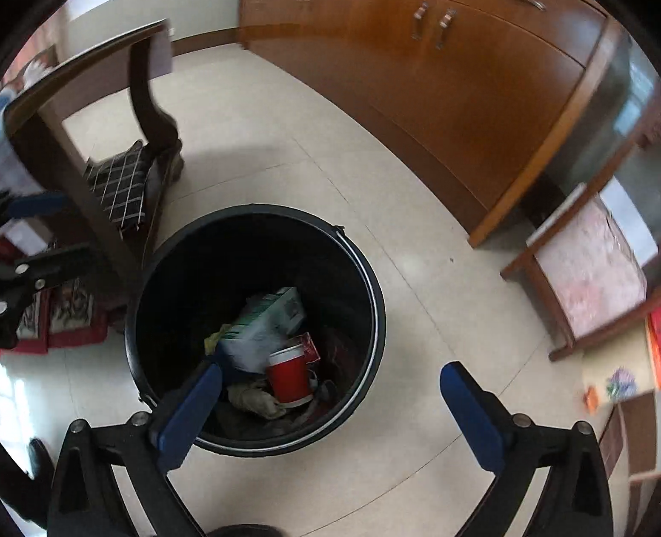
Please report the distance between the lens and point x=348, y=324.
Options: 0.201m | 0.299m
0.299m
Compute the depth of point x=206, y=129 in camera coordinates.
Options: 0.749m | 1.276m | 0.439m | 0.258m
0.749m
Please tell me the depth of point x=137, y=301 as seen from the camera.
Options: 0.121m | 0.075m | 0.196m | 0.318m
0.196m
